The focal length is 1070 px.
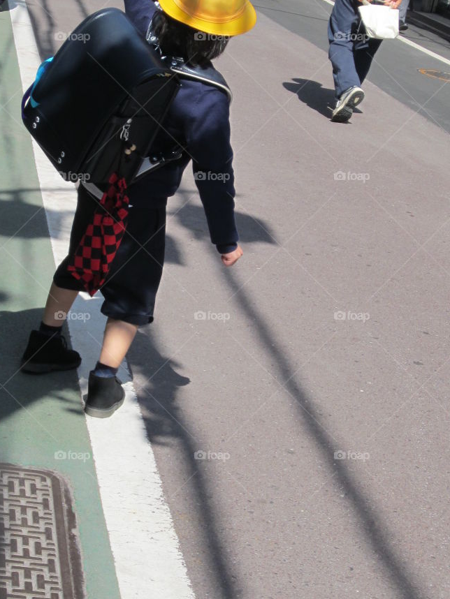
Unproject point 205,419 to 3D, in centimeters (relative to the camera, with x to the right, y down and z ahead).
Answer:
(-8, 48, 427)

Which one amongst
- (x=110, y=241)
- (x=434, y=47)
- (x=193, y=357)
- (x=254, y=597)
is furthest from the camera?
(x=434, y=47)

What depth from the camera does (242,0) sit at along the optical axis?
11.9 feet

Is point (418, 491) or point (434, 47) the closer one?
point (418, 491)

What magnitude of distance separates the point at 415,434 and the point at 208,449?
94 cm

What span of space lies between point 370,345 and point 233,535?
1.90 meters

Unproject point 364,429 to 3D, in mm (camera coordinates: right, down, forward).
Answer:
(573, 533, 4439)

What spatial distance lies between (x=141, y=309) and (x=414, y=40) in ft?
46.7

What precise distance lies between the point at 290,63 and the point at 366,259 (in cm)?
614

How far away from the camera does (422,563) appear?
3.61m

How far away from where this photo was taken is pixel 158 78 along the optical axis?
3400 mm

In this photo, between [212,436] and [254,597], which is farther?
[212,436]

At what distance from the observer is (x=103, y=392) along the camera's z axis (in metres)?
4.08

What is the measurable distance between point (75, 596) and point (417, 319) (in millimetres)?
3029

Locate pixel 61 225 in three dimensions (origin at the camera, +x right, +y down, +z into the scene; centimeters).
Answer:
(-90, -40, 584)

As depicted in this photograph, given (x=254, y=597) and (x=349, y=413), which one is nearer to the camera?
(x=254, y=597)

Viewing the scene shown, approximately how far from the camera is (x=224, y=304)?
5.37 metres

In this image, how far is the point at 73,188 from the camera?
255 inches

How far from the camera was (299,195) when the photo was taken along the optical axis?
290 inches

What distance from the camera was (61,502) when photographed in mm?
3500

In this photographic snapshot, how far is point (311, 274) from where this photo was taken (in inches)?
236

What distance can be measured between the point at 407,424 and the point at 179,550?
4.85 feet

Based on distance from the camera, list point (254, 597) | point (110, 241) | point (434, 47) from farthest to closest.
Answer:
point (434, 47)
point (110, 241)
point (254, 597)
